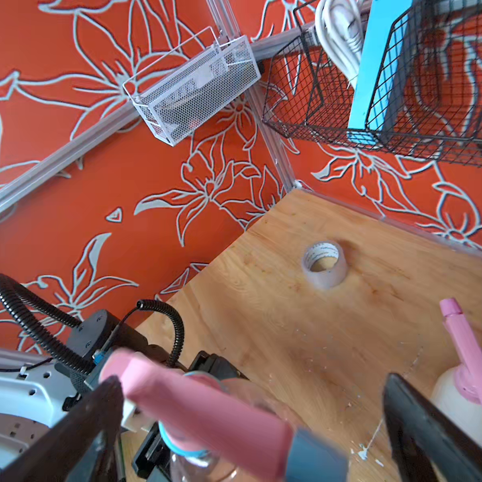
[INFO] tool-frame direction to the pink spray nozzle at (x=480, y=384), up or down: down
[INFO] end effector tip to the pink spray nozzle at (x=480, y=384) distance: 23.7 centimetres
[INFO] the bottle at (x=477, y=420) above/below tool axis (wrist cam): down by 18.0 centimetres
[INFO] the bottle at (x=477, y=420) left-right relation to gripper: right
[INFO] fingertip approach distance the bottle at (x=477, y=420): 9.8 centimetres
